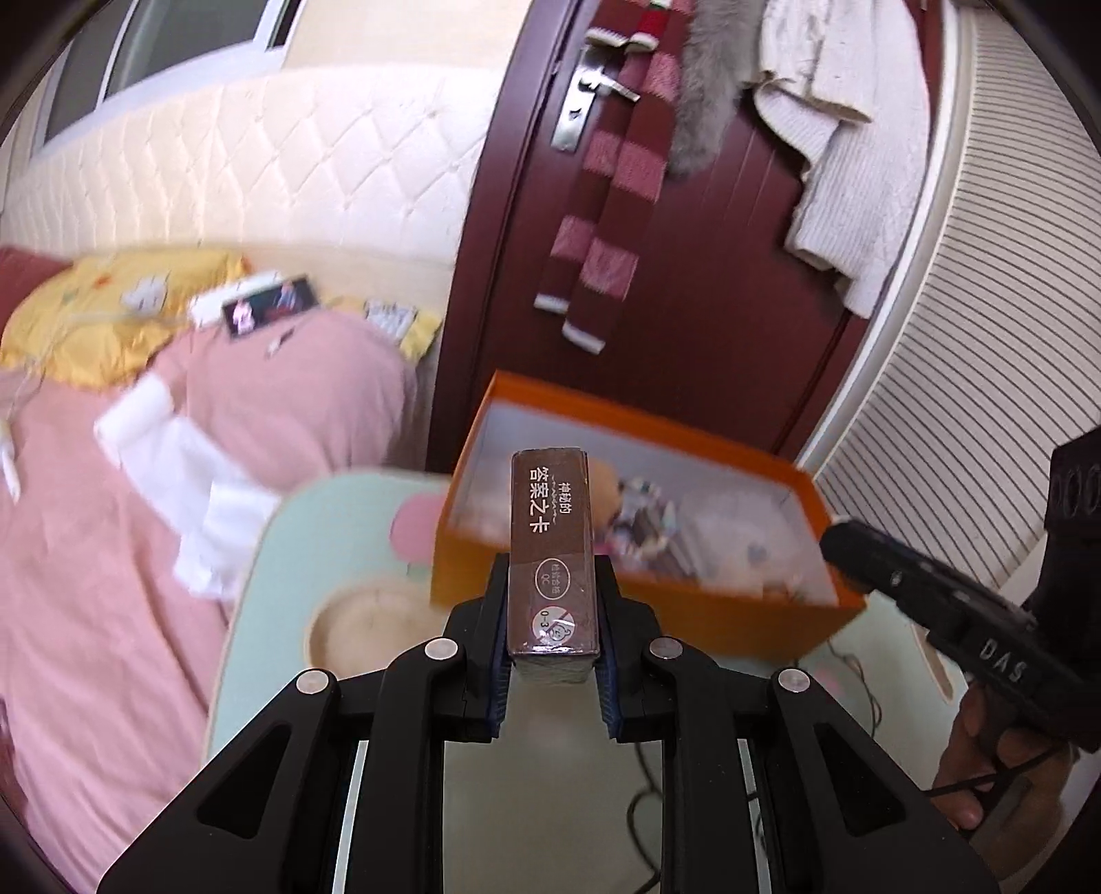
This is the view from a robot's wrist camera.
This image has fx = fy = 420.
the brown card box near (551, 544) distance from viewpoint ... 94mm
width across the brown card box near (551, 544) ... 19mm
